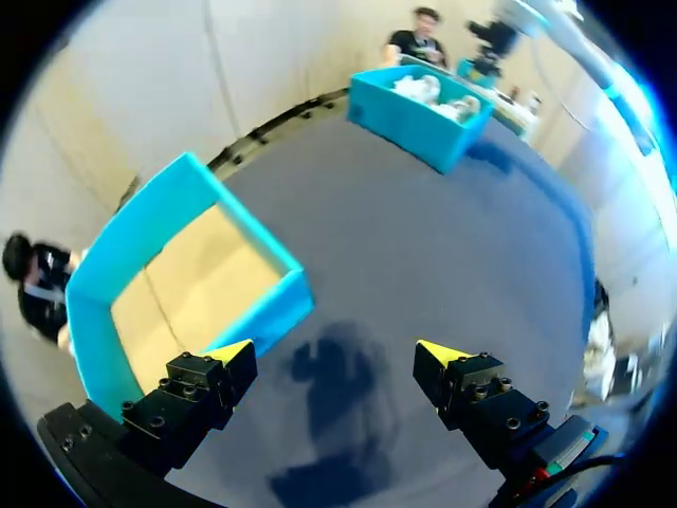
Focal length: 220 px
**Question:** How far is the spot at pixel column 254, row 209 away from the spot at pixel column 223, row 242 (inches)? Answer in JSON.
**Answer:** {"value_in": 3.5}

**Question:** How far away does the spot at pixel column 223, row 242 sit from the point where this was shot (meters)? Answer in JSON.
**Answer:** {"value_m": 0.359}

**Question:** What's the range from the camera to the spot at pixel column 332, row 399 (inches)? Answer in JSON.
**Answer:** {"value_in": 10.6}

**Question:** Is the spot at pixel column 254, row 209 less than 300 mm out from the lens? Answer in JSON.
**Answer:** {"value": false}

